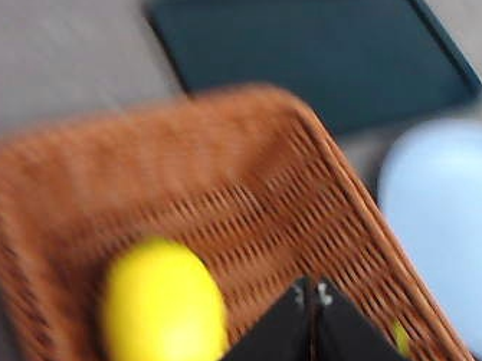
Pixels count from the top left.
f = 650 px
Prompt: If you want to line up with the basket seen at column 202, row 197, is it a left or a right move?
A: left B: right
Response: A

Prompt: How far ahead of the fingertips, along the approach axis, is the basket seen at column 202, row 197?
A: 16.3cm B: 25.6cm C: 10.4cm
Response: B

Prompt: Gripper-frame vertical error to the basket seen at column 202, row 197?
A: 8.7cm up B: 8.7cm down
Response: B

